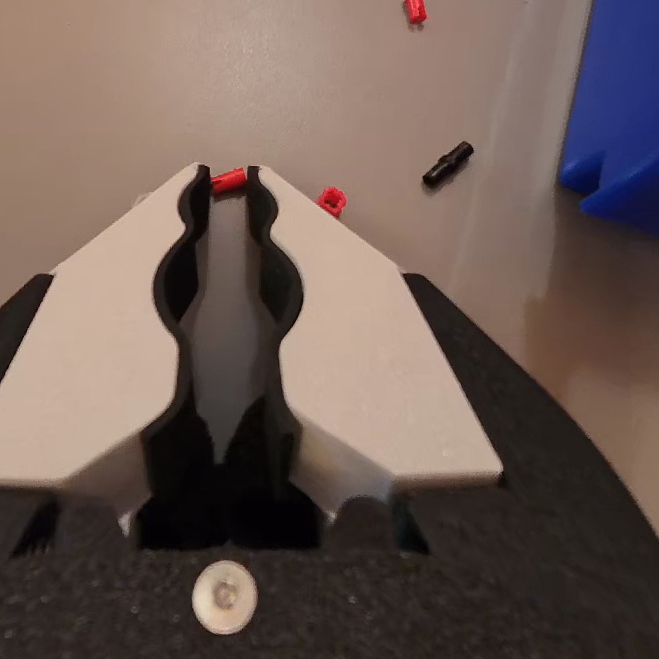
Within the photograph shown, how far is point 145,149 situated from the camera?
0.468 ft

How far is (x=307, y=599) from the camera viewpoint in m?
0.055

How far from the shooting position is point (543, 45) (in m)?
0.167

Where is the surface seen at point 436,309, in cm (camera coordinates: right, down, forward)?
(1.7, -0.4, 9.3)

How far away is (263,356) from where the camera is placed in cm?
14.6

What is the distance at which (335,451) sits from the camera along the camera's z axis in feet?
0.236

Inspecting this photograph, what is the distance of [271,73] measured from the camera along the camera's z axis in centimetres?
15.1

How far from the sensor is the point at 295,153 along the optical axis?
15.1 cm

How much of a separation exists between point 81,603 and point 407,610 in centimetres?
3.0

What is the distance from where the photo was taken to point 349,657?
0.053 meters

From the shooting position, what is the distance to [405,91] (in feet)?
0.519

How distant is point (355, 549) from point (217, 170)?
0.113 m

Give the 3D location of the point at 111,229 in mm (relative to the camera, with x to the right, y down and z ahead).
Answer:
(-43, -20, 99)

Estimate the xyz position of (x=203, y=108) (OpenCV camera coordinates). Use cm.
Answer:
(-3.7, -6.6, 14.6)
